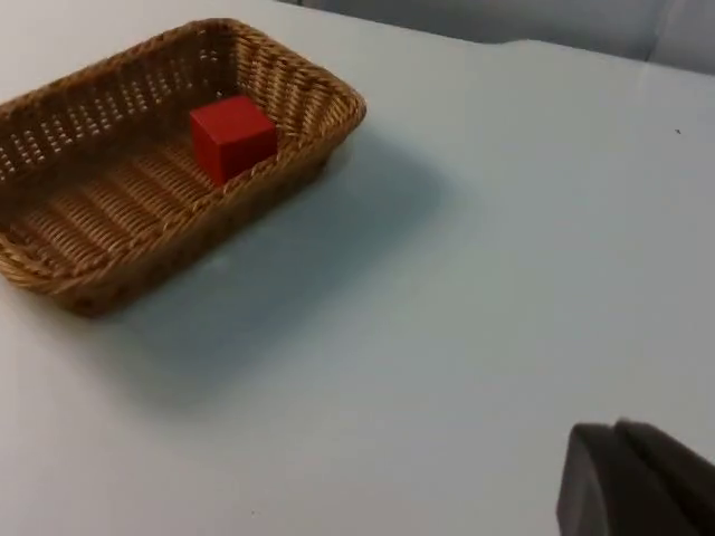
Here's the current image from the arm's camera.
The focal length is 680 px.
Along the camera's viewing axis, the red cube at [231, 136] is 50.9 cm out.
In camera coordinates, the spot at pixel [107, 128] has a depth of 57.2 cm.
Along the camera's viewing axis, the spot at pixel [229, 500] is 38.2 cm out.
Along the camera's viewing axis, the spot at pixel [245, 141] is 51.2 cm out.
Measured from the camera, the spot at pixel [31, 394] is 42.3 cm away.
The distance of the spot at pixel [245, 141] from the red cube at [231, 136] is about 1.0 cm.
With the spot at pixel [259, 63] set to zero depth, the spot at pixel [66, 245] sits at -9.7 cm.
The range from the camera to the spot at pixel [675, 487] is 9.7 cm.
